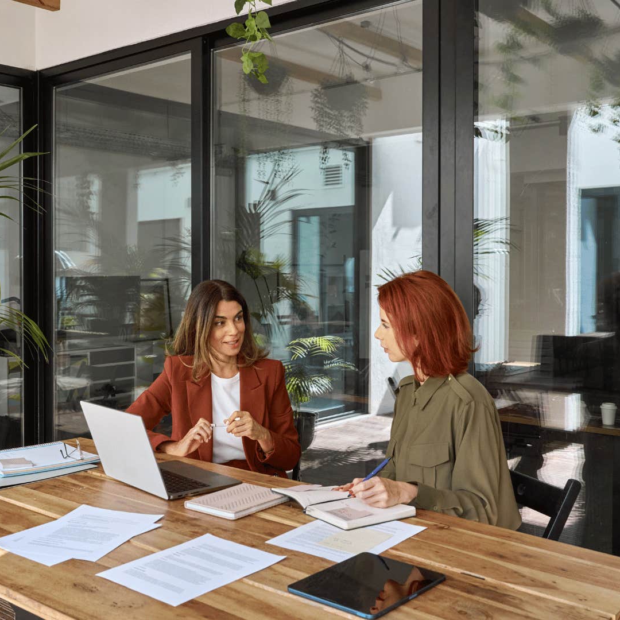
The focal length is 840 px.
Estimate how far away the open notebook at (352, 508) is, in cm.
201.6
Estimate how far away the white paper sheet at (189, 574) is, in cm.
164.6
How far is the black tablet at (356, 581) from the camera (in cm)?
152.9
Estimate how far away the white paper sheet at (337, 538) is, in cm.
183.9
